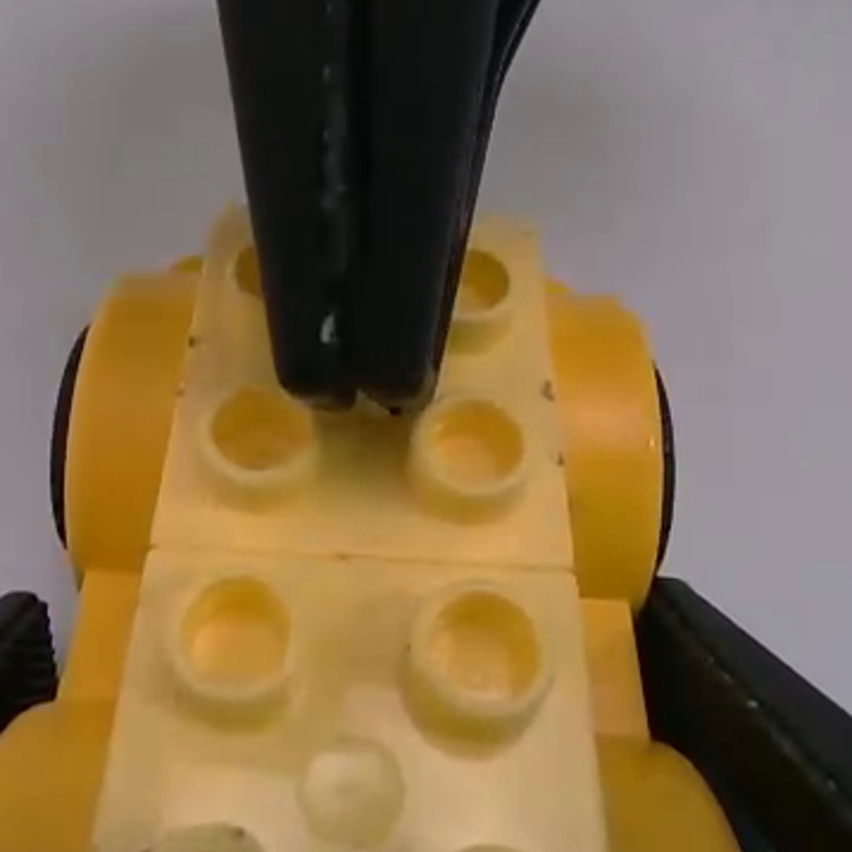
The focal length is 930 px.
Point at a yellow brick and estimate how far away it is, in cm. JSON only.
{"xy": [331, 710], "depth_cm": 5.9}
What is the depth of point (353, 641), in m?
0.062
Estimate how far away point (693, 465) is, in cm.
12.0
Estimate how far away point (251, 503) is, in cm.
6.8
